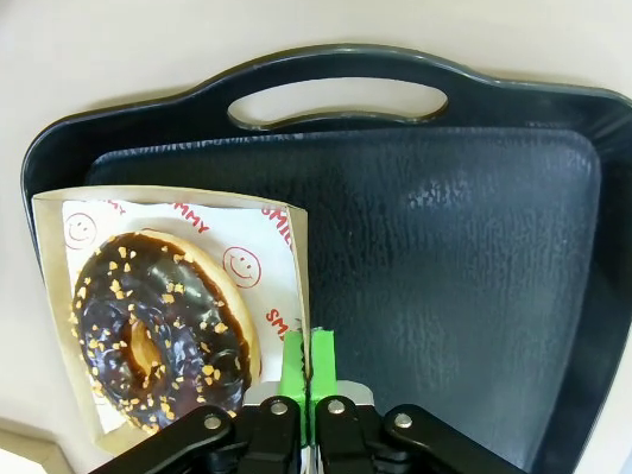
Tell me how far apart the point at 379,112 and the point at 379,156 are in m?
0.02

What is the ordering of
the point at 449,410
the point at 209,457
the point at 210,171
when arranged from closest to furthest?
the point at 209,457 → the point at 210,171 → the point at 449,410

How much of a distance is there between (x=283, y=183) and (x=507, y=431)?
0.20m

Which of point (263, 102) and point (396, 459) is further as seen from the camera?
point (263, 102)

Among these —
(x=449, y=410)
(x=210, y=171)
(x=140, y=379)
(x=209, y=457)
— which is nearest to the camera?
(x=209, y=457)

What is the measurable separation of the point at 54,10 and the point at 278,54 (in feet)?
0.42

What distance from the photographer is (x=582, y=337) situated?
0.645 ft

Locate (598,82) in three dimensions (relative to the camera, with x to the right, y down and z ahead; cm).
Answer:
(13.2, -7.2, 16.2)

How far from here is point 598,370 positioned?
188 millimetres

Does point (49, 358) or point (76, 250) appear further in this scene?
point (49, 358)

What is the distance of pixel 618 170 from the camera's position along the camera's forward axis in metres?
0.16

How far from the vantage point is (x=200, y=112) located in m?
0.16

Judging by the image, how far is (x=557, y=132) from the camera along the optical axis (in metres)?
0.17

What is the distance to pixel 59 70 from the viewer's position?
0.566 feet

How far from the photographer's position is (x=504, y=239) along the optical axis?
185 millimetres

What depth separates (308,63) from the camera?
135 mm

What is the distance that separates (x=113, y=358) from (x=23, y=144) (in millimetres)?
125

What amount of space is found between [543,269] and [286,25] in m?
0.16

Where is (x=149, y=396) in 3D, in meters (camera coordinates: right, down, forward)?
(-0.067, 0.064, 0.157)

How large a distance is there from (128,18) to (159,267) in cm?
11.6

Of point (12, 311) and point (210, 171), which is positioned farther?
point (12, 311)

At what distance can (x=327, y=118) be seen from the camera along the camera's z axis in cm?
16.9

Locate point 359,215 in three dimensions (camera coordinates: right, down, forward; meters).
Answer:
(0.019, -0.009, 0.186)
